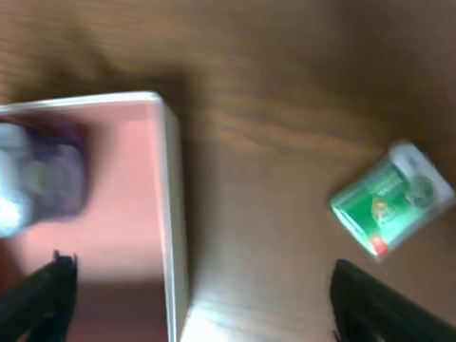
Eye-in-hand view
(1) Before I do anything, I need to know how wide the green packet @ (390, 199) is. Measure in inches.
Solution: Approximately 2.4 in.
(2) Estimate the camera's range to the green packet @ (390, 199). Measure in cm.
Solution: The camera is 25.8 cm from the green packet @ (390, 199).
